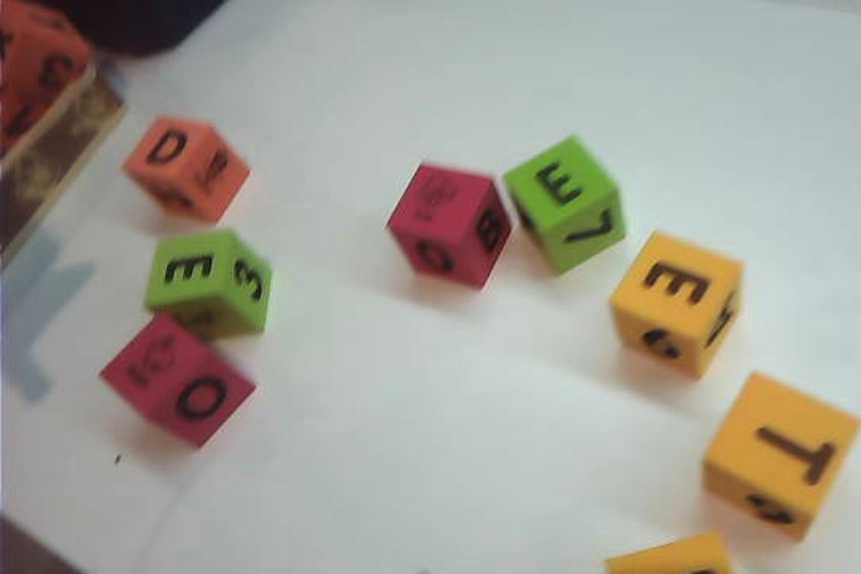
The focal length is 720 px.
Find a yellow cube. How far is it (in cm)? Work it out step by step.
Pixel: (679, 302)
Edge pixels: (648, 355), (705, 248)
Span in the image = √((705 - 648)² + (355 - 248)²) = 121 px
True span ≈ 6.4 cm
Depth = focal length · true span / span in the image = 720 · 6.4 / 121 = 38.1 cm
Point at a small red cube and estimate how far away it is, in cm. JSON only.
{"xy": [448, 224], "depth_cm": 41.5}
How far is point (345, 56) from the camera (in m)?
0.590
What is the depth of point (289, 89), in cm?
58.5
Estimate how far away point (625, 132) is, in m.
0.486
